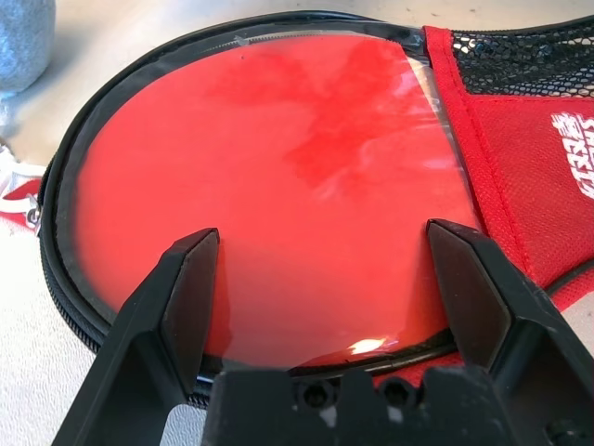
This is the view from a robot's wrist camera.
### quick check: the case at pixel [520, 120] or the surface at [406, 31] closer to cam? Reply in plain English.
Between the case at pixel [520, 120] and the surface at [406, 31], the lens is nearest to the case at pixel [520, 120].

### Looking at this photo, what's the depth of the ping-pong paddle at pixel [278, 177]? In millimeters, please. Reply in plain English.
From the viewpoint of this photo, the ping-pong paddle at pixel [278, 177] is 141mm away.

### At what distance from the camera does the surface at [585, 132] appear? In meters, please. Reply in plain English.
The distance between the lens and the surface at [585, 132] is 0.140m.

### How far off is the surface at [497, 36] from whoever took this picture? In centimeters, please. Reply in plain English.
The surface at [497, 36] has a depth from the camera of 17.4cm.

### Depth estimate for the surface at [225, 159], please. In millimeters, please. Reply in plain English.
From the viewpoint of this photo, the surface at [225, 159] is 148mm away.

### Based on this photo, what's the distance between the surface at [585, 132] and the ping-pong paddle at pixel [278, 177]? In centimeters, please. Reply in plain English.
The vector from the surface at [585, 132] to the ping-pong paddle at pixel [278, 177] has a length of 11.9cm.

